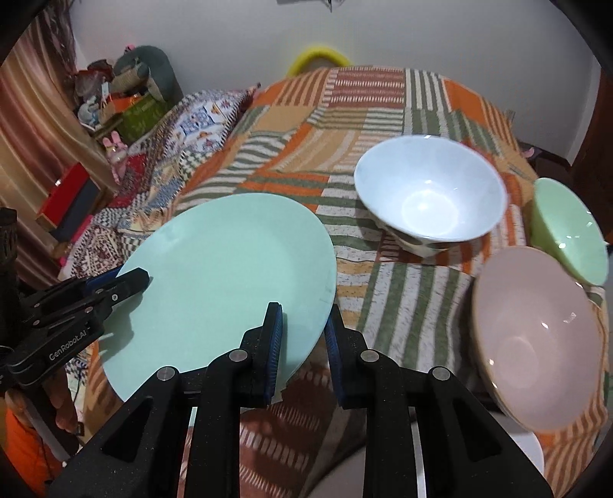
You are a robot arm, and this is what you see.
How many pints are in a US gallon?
There are 8 pints in a US gallon.
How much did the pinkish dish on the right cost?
Can't tell from the photo.
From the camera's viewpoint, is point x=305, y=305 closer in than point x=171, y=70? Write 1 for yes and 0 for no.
1
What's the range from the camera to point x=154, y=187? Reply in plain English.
Point x=154, y=187 appears at a camera distance of 22.0 inches.
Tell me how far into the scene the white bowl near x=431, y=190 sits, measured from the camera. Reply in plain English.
The white bowl near x=431, y=190 lies at roughly 8.6 inches from the camera.
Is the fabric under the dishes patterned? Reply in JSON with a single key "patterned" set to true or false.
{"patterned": true}
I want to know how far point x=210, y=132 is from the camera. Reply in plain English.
In camera coordinates, point x=210, y=132 has a depth of 20.9 inches.
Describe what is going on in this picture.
A black gripper reaches over a bed or table covered with striped, patterned fabric, holding a pale green plate between its jaws. Several pieces of round dishware in white, green and pinkish tones sit to the right and along the bottom. A patterned cloth, some clutter and a shiny curtain are at the left.
